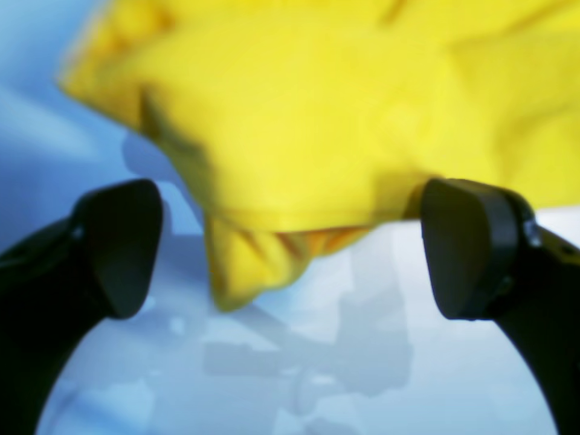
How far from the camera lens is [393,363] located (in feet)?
0.548

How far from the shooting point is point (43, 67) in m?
0.156

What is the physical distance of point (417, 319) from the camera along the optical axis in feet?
0.536

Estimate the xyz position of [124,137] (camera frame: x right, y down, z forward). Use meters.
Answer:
(-0.079, -0.038, 0.159)

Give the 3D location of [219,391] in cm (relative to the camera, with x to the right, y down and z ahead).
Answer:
(-3.8, 9.3, 17.5)

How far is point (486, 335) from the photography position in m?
0.162

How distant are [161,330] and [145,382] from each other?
1.25 inches

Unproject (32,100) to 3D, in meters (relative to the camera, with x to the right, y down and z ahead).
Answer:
(-0.123, -0.056, 0.159)

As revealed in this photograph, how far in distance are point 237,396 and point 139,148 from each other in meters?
0.137

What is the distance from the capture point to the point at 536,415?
168 mm

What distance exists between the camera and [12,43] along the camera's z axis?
0.514 feet

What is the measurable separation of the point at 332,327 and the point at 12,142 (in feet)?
0.602

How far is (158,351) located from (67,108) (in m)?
0.129

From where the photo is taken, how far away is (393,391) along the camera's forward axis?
0.169 metres

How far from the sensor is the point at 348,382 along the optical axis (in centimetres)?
17.0

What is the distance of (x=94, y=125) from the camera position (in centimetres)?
15.9

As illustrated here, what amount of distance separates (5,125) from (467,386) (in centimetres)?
26.6
